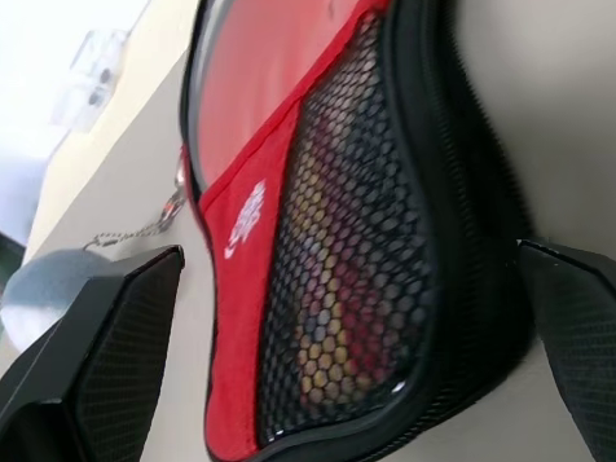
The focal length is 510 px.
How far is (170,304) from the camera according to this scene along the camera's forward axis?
3.77 inches

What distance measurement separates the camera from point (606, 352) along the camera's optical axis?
0.076 m

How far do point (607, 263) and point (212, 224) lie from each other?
152 millimetres

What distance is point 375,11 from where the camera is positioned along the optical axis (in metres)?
0.140

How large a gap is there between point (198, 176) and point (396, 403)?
176 millimetres

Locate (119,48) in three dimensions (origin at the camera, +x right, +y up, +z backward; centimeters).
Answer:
(-22.3, 21.7, -59.2)

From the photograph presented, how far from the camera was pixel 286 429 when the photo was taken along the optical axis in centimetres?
12.0

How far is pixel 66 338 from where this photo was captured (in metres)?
0.067

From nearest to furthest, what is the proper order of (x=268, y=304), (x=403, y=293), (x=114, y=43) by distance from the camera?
(x=403, y=293) → (x=268, y=304) → (x=114, y=43)

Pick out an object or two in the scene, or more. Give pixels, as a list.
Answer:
- table tennis paddle (338, 320)

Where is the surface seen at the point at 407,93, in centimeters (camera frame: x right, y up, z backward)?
(2.3, 3.2, -12.0)

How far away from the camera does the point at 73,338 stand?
0.219 ft

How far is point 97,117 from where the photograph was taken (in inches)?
24.07

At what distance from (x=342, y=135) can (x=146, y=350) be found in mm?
79

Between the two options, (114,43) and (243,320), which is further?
(114,43)

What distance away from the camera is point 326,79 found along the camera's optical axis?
0.156m

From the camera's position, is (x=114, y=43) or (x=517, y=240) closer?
(x=517, y=240)
